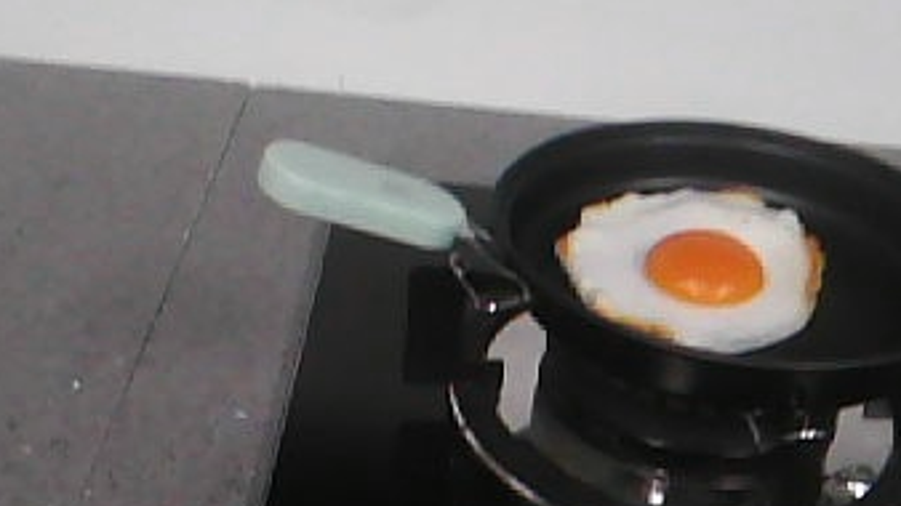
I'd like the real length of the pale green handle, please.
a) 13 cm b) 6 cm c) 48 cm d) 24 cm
b
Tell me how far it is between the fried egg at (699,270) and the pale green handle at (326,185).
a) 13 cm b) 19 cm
a
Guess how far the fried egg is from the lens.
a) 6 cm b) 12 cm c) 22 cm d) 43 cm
d
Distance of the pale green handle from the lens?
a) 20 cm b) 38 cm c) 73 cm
b
